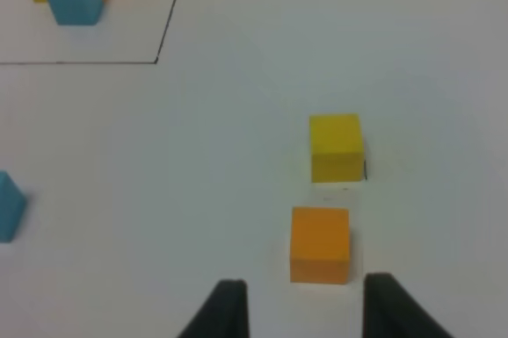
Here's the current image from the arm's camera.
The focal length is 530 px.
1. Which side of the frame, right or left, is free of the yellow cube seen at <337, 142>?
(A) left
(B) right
A
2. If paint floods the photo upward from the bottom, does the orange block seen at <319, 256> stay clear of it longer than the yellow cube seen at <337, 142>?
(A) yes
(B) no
B
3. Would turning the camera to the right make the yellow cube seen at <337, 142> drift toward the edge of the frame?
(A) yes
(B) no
B
